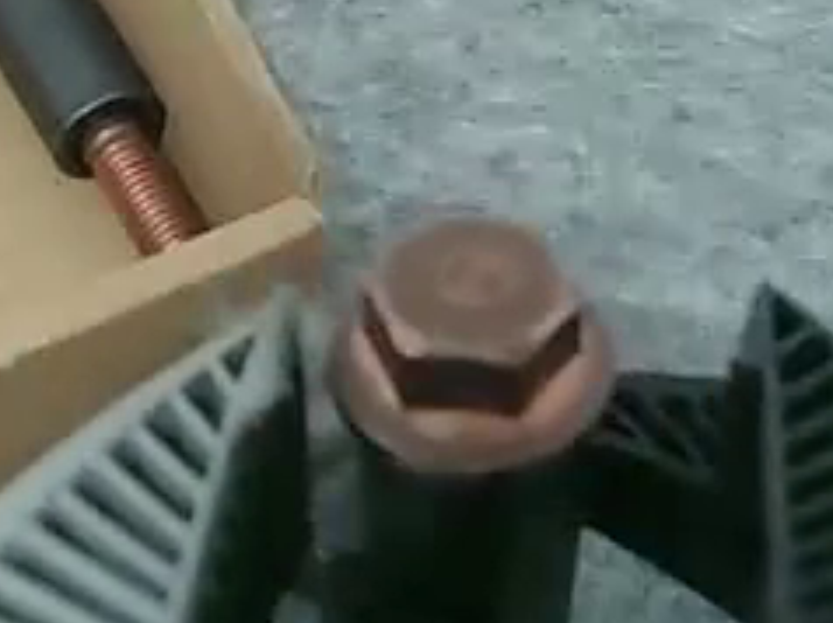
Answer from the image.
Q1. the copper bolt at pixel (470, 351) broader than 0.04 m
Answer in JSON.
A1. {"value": false}

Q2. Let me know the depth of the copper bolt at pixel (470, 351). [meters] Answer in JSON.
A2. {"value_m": 0.106}

